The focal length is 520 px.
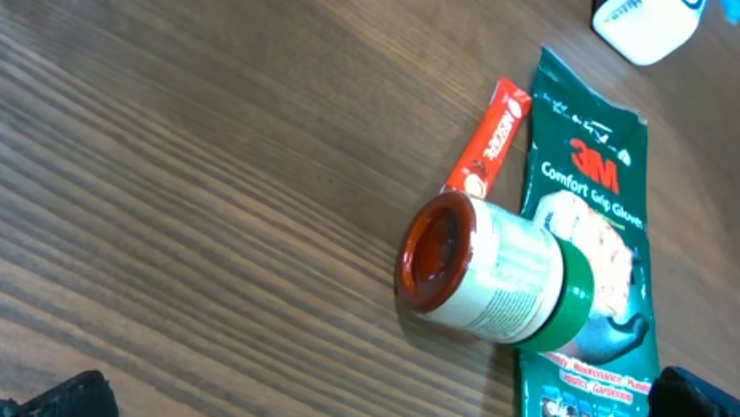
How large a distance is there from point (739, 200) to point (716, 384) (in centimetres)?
23.1

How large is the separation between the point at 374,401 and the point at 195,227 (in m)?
0.119

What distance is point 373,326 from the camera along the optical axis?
264mm

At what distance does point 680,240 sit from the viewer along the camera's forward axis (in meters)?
0.449

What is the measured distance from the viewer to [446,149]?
33.3 cm

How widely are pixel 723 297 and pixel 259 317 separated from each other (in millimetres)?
434

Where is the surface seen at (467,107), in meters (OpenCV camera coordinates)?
(0.067, -0.069, 0.357)

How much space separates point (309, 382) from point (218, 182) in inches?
4.02

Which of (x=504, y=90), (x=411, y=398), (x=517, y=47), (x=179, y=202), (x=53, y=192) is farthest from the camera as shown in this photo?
(x=517, y=47)

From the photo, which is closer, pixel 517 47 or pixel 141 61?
pixel 141 61

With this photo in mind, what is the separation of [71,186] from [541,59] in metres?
0.340

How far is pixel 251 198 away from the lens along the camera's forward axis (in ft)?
0.829

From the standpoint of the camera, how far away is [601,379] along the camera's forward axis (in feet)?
1.055

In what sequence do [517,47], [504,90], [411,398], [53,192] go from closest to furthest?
[53,192] < [411,398] < [504,90] < [517,47]

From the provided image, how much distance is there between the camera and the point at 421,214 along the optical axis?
275 millimetres

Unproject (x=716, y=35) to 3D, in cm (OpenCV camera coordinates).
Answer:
(45.2, -22.5, 65.9)

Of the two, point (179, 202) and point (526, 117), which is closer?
point (179, 202)

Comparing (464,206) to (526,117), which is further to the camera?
(526,117)

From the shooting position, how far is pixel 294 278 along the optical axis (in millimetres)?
251

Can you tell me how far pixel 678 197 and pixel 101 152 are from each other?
0.472m

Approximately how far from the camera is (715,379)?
0.409 meters

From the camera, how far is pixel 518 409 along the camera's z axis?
295 millimetres

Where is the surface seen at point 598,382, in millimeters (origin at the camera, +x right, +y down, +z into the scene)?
(144, 110, 319)
